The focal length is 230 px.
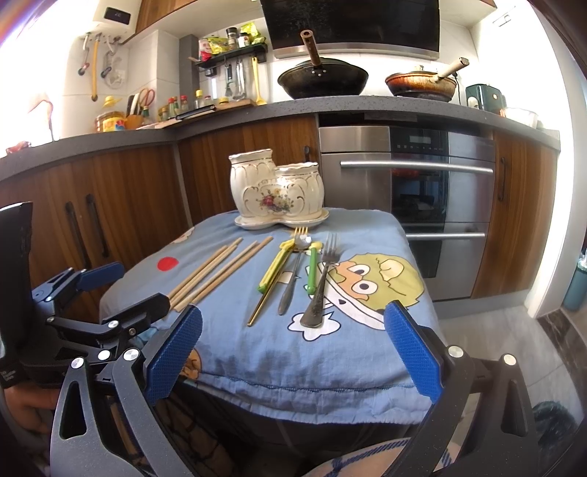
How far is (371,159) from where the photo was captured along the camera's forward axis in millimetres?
578

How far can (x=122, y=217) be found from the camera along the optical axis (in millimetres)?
456

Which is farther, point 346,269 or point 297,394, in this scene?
point 346,269

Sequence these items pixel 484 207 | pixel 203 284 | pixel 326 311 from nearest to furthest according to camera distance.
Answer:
pixel 326 311 < pixel 203 284 < pixel 484 207

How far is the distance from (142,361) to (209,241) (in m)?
0.351

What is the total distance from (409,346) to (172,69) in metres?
1.505

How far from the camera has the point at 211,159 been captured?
65.3 centimetres

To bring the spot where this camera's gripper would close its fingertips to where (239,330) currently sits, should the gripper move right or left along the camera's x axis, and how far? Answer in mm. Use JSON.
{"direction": "left", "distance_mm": 51}

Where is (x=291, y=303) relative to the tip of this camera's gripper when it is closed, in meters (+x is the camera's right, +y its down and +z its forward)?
(-0.003, 0.026, 0.097)

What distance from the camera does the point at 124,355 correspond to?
6.1 cm

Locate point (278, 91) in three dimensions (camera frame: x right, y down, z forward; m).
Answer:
(-0.081, -0.806, 1.011)

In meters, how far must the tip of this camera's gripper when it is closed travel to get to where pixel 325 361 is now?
0.068

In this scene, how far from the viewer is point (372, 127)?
1.771 feet

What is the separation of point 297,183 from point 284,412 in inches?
12.90

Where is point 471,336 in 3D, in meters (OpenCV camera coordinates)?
(0.694, 0.367, 0.624)

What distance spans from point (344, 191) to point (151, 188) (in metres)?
0.571

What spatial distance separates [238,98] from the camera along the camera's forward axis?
39.55 inches

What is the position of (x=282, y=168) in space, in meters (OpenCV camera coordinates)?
(-0.019, -0.127, 0.374)

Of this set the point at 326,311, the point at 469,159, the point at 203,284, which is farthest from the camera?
the point at 469,159

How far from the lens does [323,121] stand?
58.0 centimetres

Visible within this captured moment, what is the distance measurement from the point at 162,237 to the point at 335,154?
1.873 ft

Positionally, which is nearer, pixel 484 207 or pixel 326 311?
pixel 326 311

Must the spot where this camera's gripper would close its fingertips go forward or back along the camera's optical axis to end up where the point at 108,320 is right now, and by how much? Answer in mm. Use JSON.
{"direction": "back", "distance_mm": 33}

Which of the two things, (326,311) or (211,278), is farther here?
(211,278)

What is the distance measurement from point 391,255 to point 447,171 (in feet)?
1.540

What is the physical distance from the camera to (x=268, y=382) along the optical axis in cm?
16.2

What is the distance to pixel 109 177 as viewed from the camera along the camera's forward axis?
0.400m
